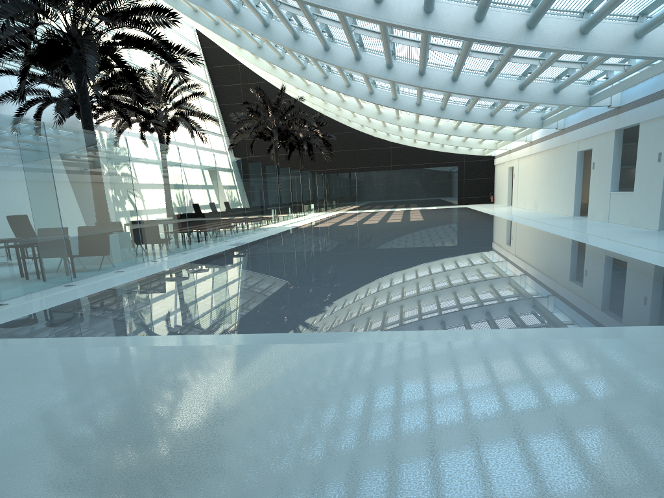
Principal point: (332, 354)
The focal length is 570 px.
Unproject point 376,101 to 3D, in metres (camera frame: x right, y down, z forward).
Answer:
(1.75, -9.98, 22.32)

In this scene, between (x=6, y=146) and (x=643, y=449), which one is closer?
(x=643, y=449)

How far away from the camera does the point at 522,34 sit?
10.5 metres

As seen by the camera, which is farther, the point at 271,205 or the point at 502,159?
the point at 502,159

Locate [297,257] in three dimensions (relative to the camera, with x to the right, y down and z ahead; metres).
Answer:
(-0.76, -2.12, 12.43)

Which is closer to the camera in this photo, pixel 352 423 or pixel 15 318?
pixel 352 423

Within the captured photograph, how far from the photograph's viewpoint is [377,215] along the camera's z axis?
1259 inches

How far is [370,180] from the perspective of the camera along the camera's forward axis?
3988 centimetres

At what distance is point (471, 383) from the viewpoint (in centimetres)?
377

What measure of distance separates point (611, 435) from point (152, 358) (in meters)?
3.54

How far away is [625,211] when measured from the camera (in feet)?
51.7

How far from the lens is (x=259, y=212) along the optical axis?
2250 centimetres

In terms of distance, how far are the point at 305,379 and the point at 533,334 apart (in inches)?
88.5

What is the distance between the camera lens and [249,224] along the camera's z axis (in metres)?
21.0

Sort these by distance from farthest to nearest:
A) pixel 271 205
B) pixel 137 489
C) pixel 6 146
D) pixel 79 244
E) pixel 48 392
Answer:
pixel 271 205, pixel 79 244, pixel 6 146, pixel 48 392, pixel 137 489

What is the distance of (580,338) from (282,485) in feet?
10.7

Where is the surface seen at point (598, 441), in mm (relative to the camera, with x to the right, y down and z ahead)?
(1336, 437, 2837)

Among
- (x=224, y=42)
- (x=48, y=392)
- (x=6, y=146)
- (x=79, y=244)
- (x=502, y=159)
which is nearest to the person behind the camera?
(x=48, y=392)

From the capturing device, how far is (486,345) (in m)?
4.65

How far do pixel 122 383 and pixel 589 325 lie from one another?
13.6 feet

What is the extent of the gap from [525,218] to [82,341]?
1921 centimetres

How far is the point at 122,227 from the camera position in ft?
38.6

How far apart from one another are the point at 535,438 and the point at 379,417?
2.84 feet
